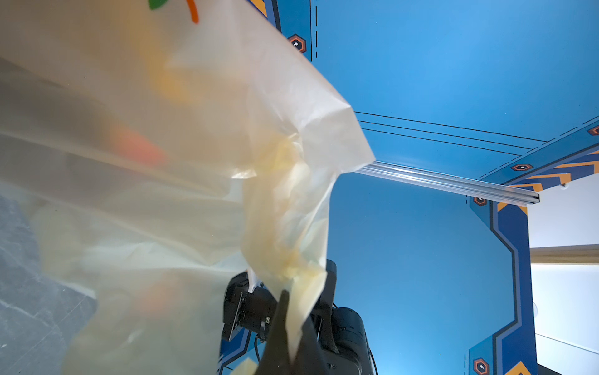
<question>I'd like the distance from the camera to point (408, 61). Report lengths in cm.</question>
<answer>Somewhere near 43.0 centimeters.</answer>
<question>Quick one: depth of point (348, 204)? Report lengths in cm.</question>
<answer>Somewhere near 82.0 centimeters.</answer>
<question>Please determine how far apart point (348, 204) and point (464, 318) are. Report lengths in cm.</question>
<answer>Approximately 48.9 centimeters.</answer>
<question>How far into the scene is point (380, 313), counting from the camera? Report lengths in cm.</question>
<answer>Looks like 69.7 centimeters.</answer>
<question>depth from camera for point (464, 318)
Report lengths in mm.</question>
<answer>About 669 millimeters from the camera.</answer>
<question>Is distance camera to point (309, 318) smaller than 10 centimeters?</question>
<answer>Yes.</answer>
